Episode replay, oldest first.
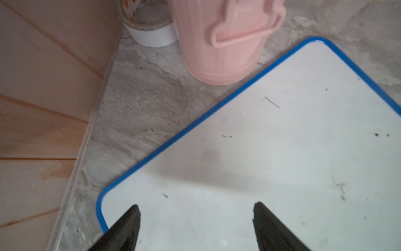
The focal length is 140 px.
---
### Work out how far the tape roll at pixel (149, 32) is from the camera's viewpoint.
Its depth is about 15.5 cm.

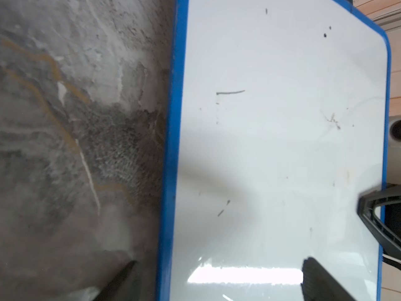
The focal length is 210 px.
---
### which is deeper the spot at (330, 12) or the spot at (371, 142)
My answer is the spot at (371, 142).

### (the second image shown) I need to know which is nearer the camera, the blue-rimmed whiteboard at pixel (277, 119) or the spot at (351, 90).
the blue-rimmed whiteboard at pixel (277, 119)

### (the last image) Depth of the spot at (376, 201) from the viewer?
Roughly 17.8 cm from the viewpoint.

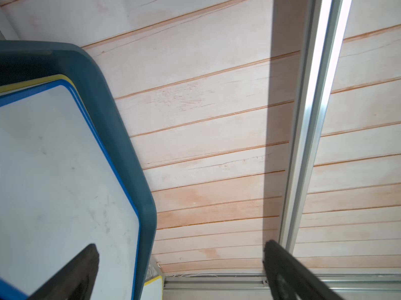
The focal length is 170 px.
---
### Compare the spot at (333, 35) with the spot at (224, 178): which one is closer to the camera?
Closer: the spot at (333, 35)

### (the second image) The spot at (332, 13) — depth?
About 15.7 cm.

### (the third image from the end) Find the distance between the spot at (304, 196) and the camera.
Roughly 13.0 cm.

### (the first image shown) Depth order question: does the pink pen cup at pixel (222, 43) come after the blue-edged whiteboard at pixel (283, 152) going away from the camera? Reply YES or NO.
NO

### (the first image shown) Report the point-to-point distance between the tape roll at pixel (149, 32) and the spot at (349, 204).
Looks like 24.8 cm.

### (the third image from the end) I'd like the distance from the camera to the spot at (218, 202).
I'd estimate 13.5 cm.

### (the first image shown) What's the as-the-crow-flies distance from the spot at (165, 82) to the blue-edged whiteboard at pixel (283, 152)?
Roughly 14.3 cm in a straight line.

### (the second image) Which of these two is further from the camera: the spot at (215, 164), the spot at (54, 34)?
Probably the spot at (215, 164).

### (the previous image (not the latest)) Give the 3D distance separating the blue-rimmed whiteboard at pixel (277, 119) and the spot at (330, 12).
Roughly 10.1 cm in a straight line.

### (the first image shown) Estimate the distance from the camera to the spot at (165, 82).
16.5 cm, roughly.

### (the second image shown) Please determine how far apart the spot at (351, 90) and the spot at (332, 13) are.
6.2 cm or so.

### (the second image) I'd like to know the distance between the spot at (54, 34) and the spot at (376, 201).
I get 25.1 cm.

